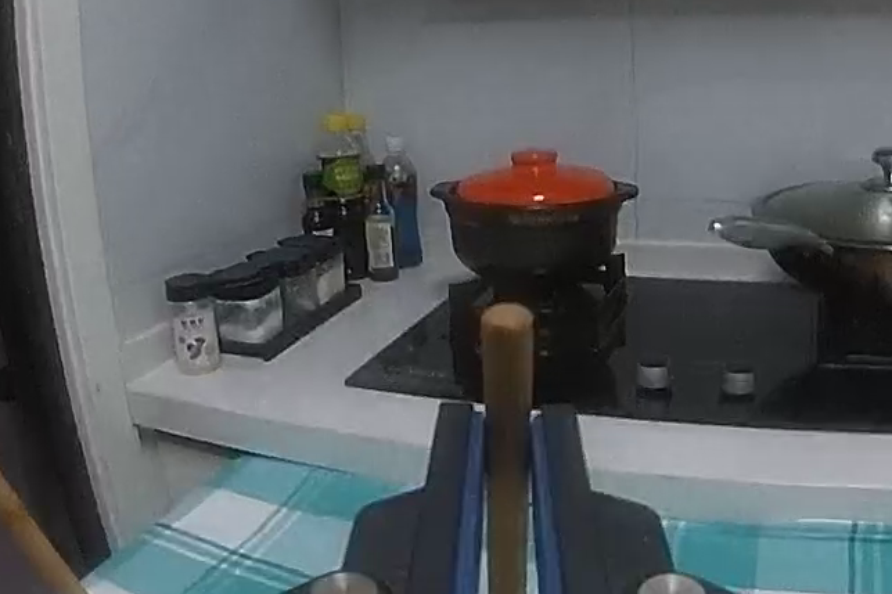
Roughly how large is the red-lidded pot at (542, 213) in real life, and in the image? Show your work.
Actual size ≈ 20.1 cm
Edges: (447, 217), (619, 211)
Size in the image = √((619 - 447)² + (217 - 211)²) = 172 px
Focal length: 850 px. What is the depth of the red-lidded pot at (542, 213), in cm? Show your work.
Depth = focal length · actual size / size in the image = 850 · 20.1 / 172 = 99.3 cm
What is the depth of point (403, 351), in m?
0.989
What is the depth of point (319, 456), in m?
0.827
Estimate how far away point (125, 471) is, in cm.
90.3
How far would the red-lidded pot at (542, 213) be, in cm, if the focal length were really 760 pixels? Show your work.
Depth = focal length · actual size / size in the image = 760 · 20.1 / 172 = 88.8 cm
